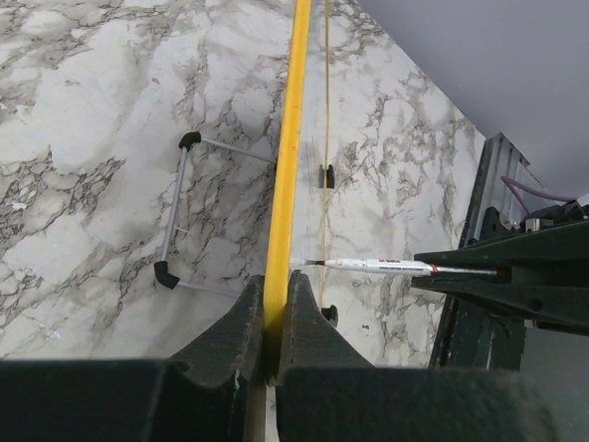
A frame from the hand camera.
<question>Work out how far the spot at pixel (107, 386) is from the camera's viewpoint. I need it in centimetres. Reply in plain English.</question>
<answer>Along the camera's viewing axis, the spot at pixel (107, 386) is 3 cm out.</answer>
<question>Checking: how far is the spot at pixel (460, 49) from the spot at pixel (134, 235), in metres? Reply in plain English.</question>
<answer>The real-world distance between the spot at pixel (460, 49) and the spot at pixel (134, 235) is approximately 0.66 m.</answer>
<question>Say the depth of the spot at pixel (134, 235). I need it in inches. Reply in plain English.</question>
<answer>The distance between the lens and the spot at pixel (134, 235) is 14 in.</answer>
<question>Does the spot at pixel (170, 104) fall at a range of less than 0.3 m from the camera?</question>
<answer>nope</answer>
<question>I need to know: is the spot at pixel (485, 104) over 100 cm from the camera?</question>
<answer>nope</answer>
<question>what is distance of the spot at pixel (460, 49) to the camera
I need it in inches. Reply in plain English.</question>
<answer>The distance from the camera to the spot at pixel (460, 49) is 30 in.</answer>
